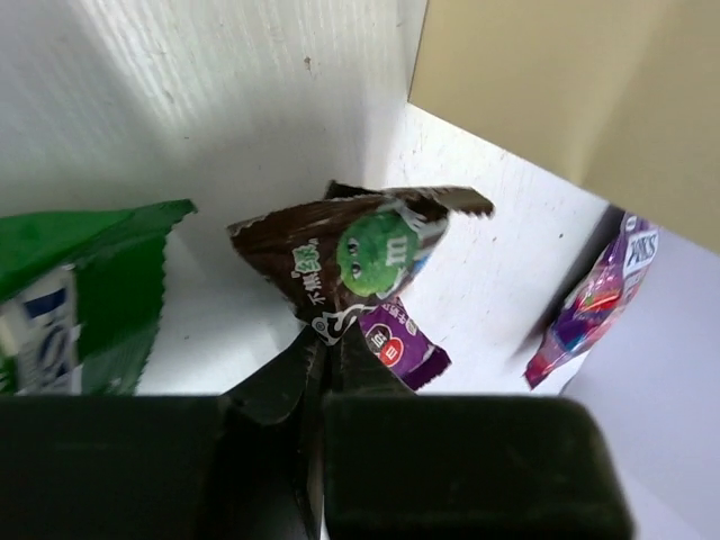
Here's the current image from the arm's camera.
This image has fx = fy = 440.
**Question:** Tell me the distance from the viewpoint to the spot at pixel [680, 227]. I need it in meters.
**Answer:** The spot at pixel [680, 227] sits 0.092 meters from the camera.

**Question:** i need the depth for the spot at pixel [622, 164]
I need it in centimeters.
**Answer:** The camera is separated from the spot at pixel [622, 164] by 9.6 centimeters.

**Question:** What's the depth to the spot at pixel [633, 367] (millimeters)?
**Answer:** Looking through the camera, the spot at pixel [633, 367] is about 645 millimeters away.

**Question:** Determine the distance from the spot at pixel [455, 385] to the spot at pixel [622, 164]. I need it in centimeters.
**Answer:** The segment joining the spot at pixel [455, 385] and the spot at pixel [622, 164] has a length of 26.0 centimeters.

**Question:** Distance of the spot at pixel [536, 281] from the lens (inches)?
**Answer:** In camera coordinates, the spot at pixel [536, 281] has a depth of 12.3 inches.

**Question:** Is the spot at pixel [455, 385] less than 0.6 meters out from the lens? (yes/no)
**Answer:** yes

